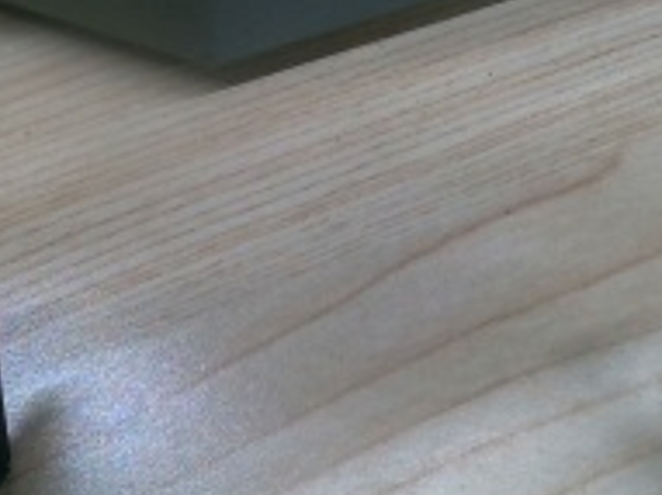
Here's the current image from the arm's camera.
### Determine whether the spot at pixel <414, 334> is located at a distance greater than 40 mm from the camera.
Yes.

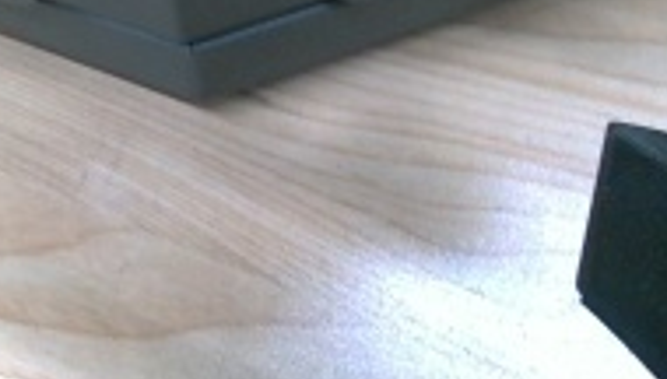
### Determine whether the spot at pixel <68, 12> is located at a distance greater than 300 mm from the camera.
No.

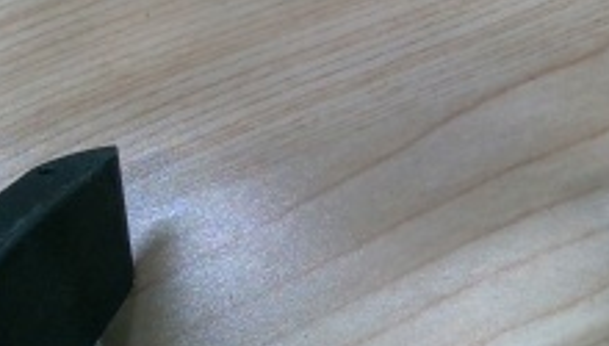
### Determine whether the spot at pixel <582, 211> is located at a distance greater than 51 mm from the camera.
Yes.

